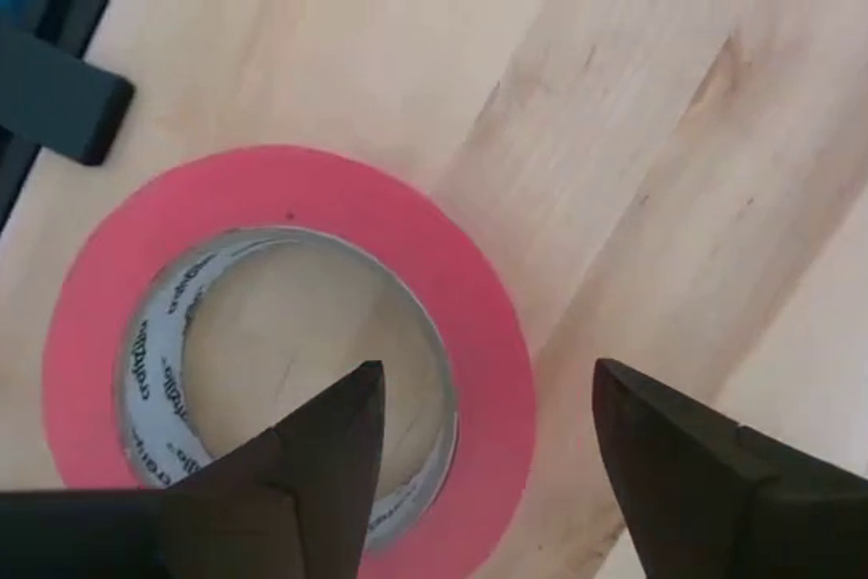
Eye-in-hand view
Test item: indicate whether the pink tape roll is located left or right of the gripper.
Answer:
Left
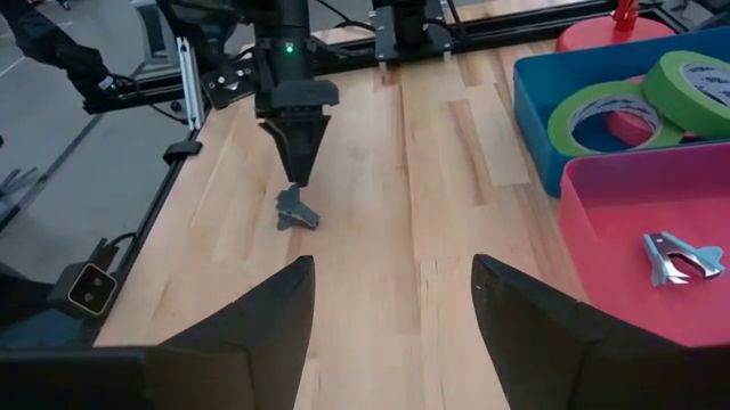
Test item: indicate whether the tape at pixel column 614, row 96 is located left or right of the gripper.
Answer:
Right
